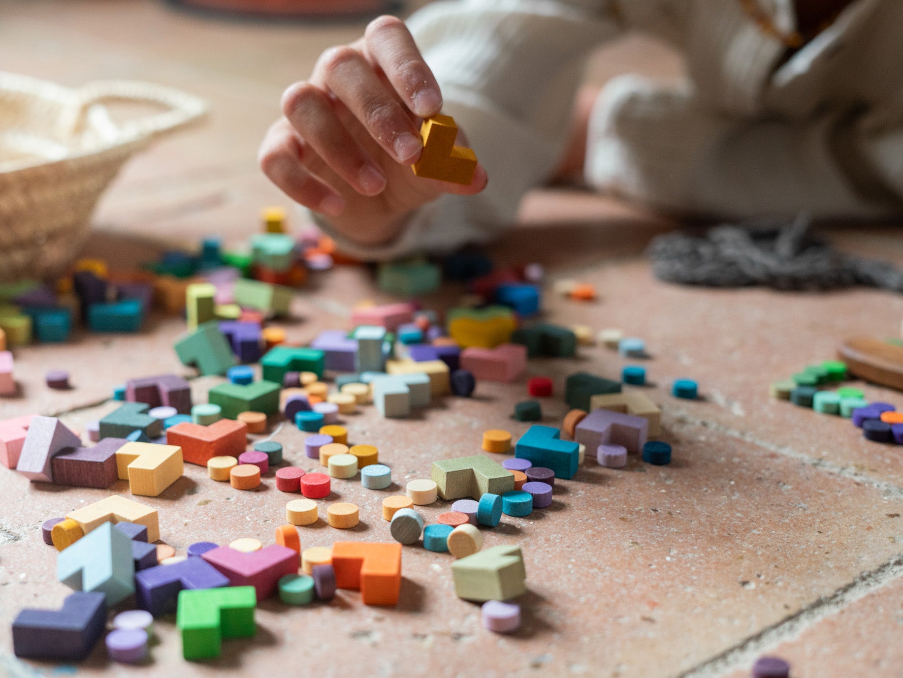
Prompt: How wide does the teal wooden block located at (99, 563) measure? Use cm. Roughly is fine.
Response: 2 centimetres

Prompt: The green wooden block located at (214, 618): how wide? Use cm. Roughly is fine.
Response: 2 centimetres

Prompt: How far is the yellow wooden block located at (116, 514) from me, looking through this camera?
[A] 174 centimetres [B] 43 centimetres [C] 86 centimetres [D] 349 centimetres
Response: [B] 43 centimetres

